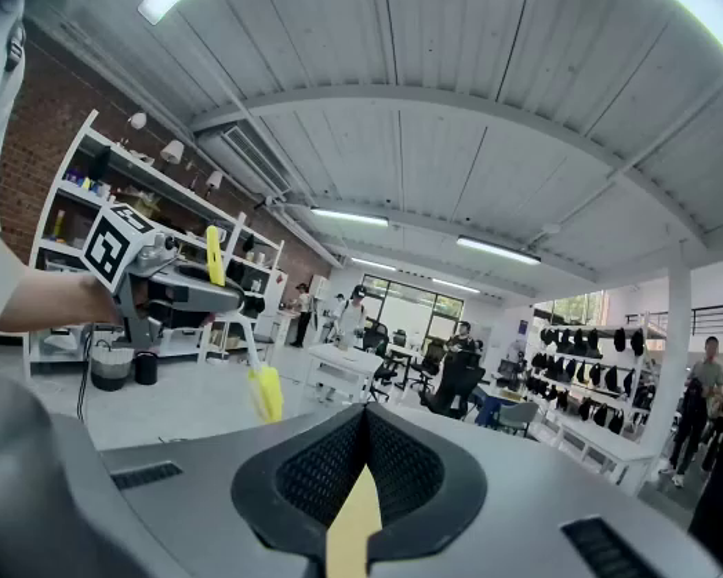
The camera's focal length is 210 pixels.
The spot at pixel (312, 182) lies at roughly 3.0 meters from the camera.
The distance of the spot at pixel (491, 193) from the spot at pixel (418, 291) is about 3.1 meters.
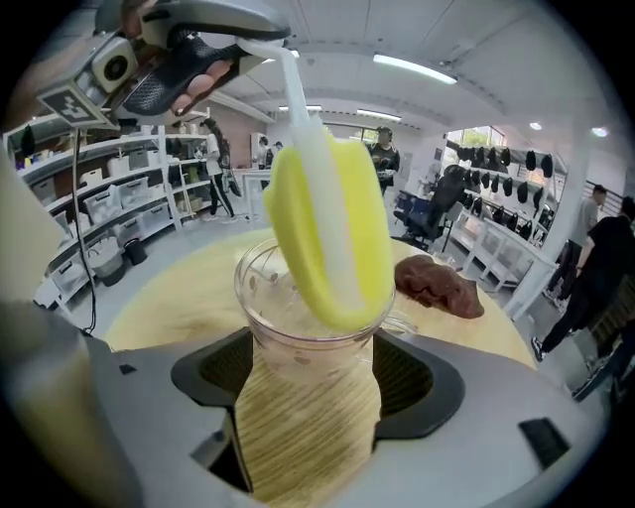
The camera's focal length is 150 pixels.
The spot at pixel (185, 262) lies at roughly 0.2 meters from the camera.
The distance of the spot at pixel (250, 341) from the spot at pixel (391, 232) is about 2.7 meters.
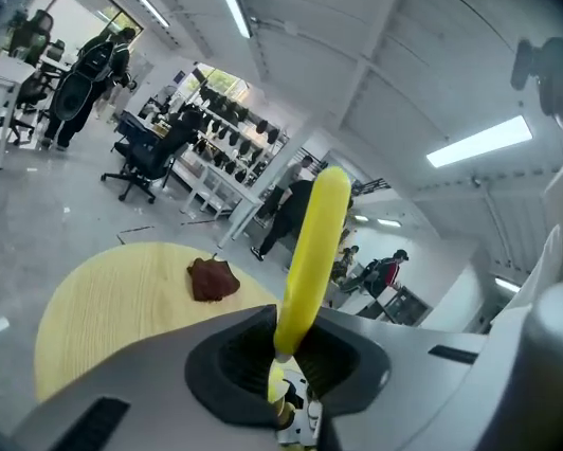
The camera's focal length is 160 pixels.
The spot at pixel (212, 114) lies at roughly 2.5 meters from the camera.
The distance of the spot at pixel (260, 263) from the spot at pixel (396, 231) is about 3.9 meters.
